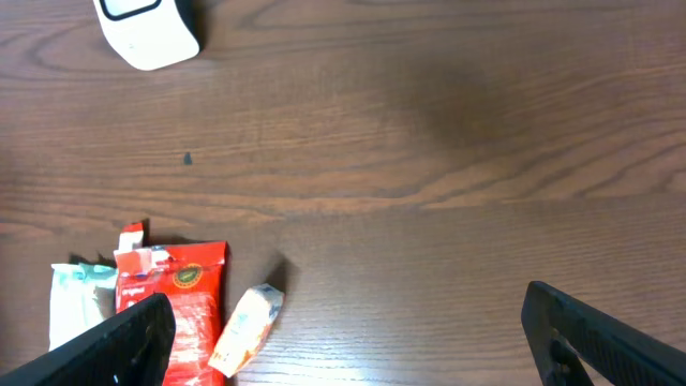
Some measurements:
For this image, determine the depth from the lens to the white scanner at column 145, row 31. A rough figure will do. approx. 38 centimetres
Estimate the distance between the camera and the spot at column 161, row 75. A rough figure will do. approx. 43 centimetres
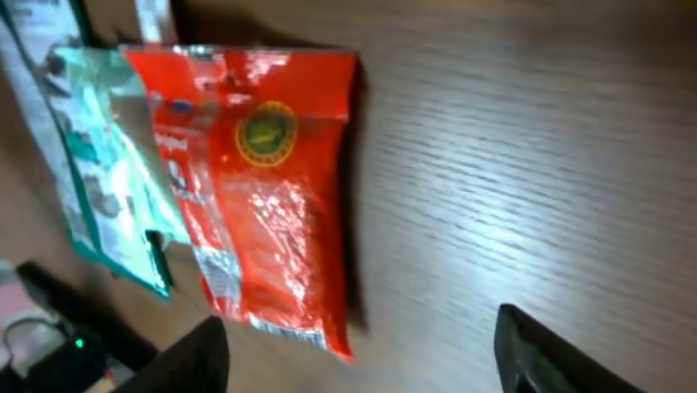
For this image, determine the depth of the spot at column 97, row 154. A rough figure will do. approx. 28 centimetres
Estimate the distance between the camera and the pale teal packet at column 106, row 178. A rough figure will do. approx. 29 centimetres
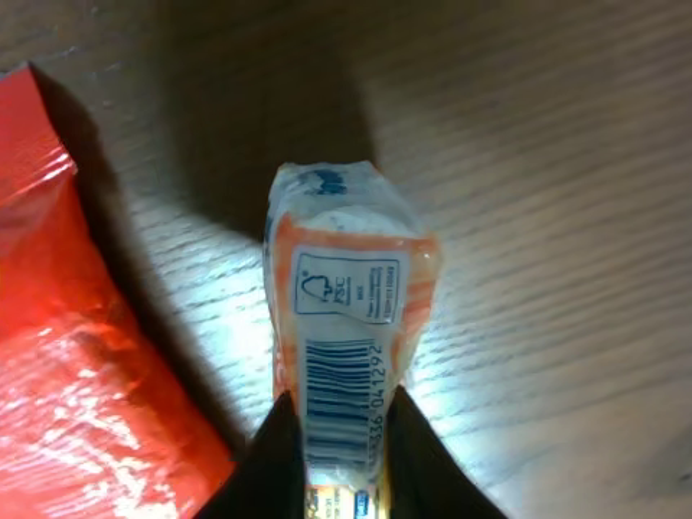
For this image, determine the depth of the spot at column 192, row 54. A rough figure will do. approx. 11 centimetres
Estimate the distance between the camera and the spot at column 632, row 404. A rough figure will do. approx. 16 centimetres
